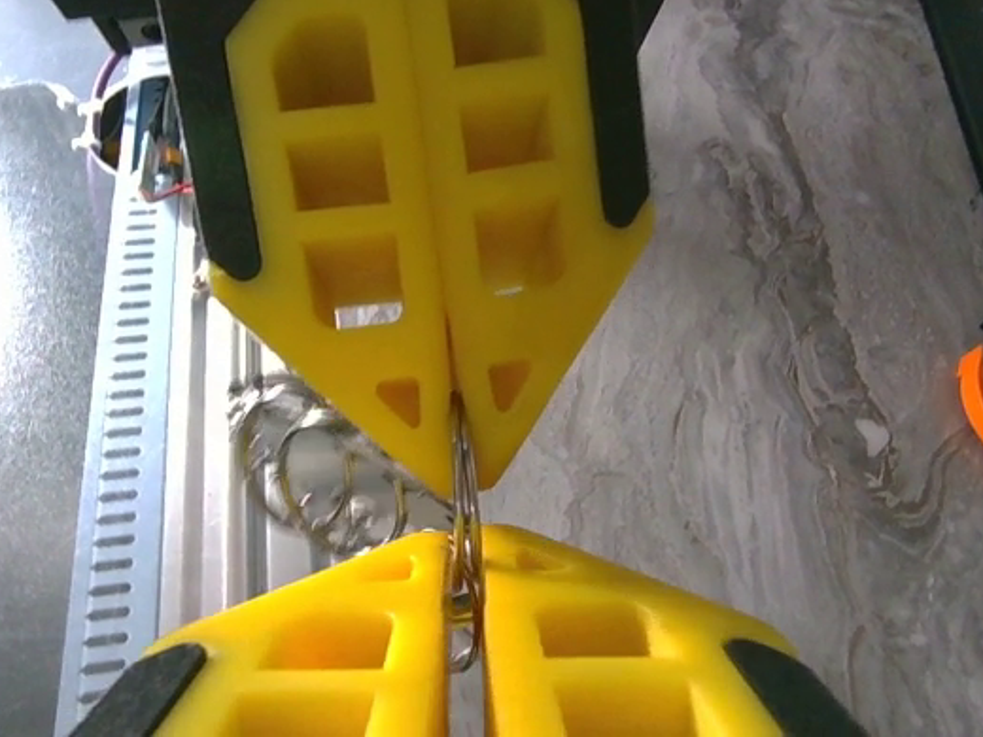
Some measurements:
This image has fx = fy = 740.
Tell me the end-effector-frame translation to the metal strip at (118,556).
16.1 cm to the left / 19.2 cm down / 19.0 cm forward.
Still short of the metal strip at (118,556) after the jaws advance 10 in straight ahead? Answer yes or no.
No.
